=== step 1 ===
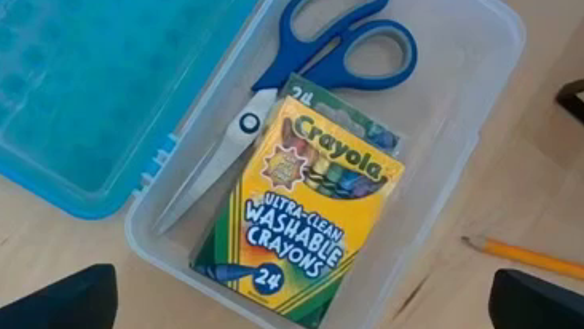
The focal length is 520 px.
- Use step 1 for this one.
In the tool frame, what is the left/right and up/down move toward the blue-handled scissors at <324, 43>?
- 2.7 cm right and 4.3 cm up.
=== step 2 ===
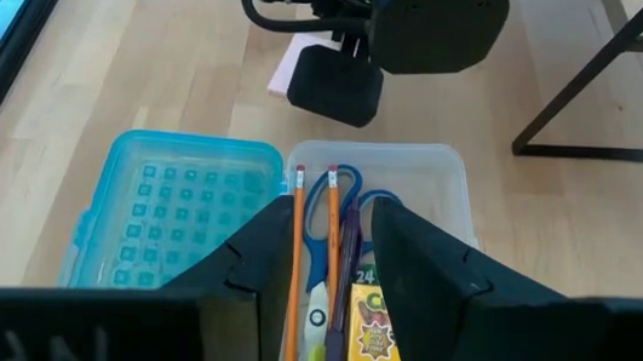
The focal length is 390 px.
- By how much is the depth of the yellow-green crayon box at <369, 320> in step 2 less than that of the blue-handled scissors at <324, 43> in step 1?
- 4.6 cm.
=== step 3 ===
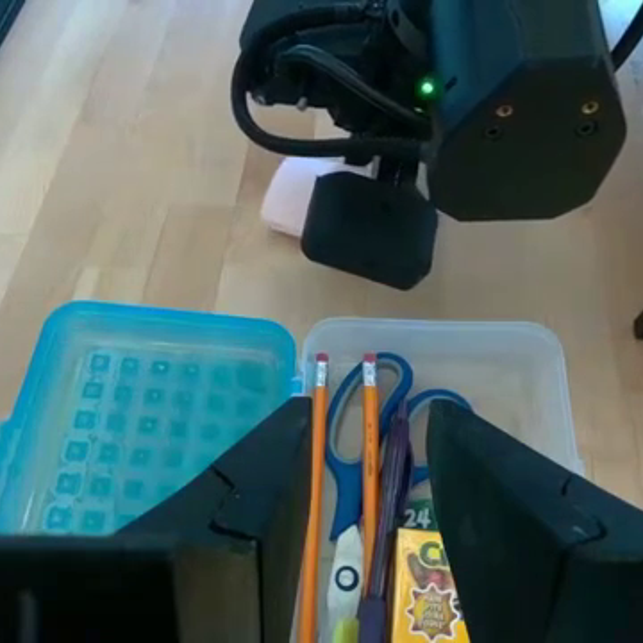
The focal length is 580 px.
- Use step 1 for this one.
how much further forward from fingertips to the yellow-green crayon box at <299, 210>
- 14.4 cm.
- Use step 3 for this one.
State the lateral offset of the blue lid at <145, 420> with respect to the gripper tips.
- 10.5 cm left.
